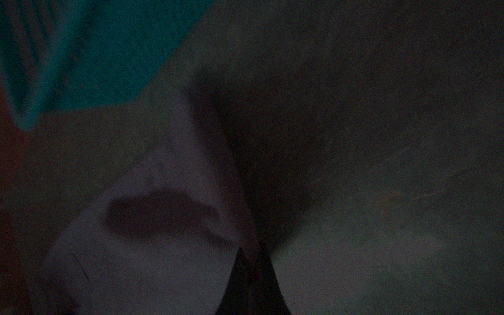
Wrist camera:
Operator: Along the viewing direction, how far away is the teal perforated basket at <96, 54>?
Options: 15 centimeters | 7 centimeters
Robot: 15 centimeters
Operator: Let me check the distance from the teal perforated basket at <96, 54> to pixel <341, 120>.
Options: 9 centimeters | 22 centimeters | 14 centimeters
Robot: 22 centimeters
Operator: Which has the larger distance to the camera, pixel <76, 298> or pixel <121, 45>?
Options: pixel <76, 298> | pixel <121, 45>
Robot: pixel <76, 298>
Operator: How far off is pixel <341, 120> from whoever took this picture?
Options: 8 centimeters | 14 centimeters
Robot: 14 centimeters
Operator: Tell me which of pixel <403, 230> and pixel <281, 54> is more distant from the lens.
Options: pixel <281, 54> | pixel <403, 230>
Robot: pixel <281, 54>
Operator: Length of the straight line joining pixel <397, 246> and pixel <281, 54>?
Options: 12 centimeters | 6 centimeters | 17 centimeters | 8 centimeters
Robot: 17 centimeters
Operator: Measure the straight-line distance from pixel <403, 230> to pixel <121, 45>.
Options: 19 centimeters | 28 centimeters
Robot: 28 centimeters
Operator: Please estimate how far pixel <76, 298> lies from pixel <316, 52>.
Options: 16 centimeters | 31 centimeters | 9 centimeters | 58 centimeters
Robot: 58 centimeters
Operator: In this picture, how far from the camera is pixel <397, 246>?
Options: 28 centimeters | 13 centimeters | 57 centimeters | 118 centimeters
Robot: 13 centimeters
